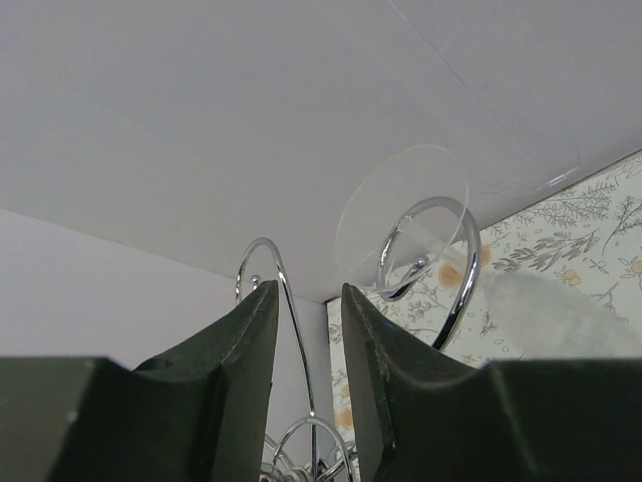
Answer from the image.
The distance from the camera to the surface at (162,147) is 15.0 in.
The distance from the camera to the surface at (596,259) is 15.2 in.
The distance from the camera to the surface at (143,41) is 11.6 in.
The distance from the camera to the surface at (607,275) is 14.8 in.
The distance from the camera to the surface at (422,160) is 16.2 in.
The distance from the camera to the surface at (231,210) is 18.5 in.
